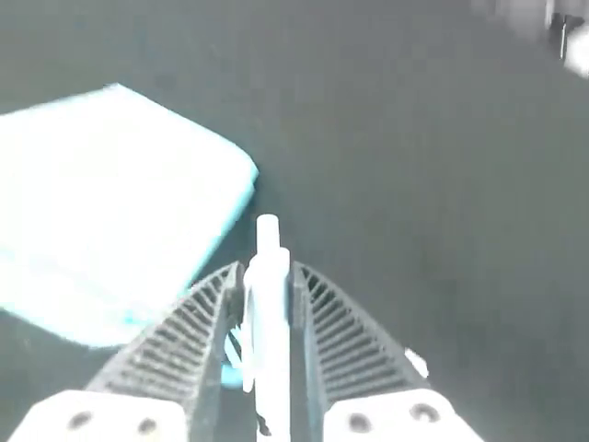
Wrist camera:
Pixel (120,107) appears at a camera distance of 32.2 centimeters.
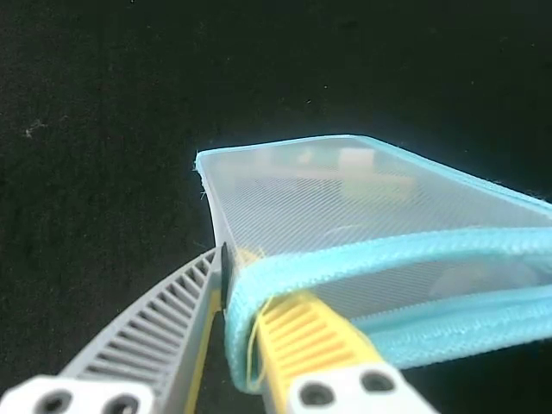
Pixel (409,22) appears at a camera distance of 38.3 centimeters.
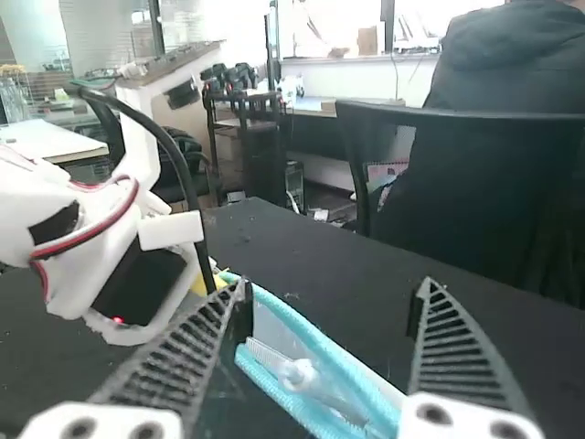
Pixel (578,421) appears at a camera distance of 30.0 centimeters.
